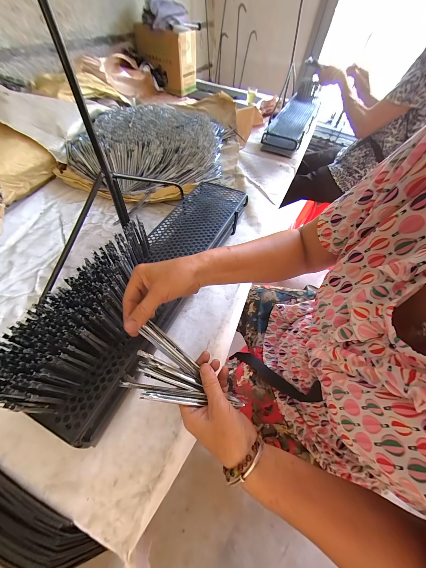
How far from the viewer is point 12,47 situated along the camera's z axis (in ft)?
2.483

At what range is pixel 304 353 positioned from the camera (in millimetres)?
352

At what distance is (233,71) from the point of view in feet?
6.591

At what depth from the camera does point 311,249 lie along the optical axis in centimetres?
35.4

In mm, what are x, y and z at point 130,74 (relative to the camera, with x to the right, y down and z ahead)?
(-447, -1139, 1133)

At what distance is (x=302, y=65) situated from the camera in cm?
185.4

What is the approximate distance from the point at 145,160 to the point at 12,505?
79.0 centimetres

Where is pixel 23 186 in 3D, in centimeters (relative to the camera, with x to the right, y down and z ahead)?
(-52.8, -27.3, 58.1)

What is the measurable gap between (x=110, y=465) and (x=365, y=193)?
48.9 cm

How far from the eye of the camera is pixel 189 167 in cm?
71.8

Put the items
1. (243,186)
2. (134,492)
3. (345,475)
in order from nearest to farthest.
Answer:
(134,492) → (345,475) → (243,186)

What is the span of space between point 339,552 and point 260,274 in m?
0.312

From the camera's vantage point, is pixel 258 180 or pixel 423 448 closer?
pixel 423 448

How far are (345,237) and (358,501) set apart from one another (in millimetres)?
301

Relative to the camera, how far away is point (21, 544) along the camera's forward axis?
0.249 metres

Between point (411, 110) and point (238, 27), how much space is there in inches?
81.59

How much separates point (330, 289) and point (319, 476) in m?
0.226

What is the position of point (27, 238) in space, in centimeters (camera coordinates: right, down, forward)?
(-48.1, -11.8, 54.0)

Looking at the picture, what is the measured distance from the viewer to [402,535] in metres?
0.207

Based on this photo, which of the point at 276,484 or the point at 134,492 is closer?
the point at 276,484

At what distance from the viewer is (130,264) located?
0.353 meters

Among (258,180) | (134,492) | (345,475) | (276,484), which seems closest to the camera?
(276,484)

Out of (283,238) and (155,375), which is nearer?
(155,375)
